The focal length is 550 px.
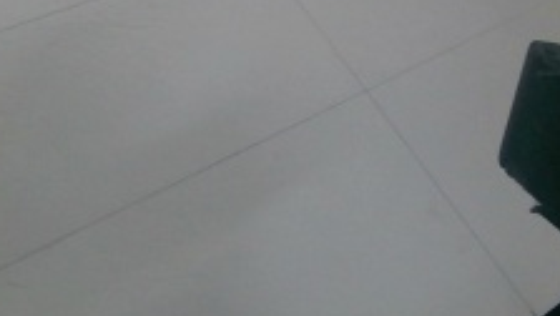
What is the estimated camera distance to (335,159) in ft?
0.75

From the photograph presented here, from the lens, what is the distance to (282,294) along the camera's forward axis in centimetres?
20.0

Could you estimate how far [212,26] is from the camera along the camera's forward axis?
24.0 cm

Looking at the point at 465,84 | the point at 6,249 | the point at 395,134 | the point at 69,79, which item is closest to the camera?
the point at 6,249

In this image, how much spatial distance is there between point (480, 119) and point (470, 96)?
0.01 meters

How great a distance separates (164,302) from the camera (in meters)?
0.19

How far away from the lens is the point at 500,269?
9.00 inches

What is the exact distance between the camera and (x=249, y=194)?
0.696 feet

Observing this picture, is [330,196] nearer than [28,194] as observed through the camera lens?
No

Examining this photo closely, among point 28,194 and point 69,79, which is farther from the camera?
point 69,79

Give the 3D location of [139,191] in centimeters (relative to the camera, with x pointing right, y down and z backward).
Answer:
(-5.3, 1.3, -20.0)

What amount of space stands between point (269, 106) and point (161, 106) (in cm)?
4.5

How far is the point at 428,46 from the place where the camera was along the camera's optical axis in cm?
26.6

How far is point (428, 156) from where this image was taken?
241mm

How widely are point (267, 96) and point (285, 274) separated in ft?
0.24

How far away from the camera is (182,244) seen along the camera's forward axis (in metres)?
0.20

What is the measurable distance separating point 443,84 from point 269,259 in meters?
0.12

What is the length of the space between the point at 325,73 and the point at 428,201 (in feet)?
0.22

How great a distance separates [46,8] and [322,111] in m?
0.13

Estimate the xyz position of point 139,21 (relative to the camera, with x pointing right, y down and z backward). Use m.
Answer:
(-0.062, -0.060, -0.230)

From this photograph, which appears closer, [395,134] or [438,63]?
[395,134]

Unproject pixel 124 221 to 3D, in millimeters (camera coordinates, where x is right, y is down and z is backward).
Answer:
(-57, 23, -194)

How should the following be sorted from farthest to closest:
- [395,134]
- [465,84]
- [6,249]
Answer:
[465,84], [395,134], [6,249]
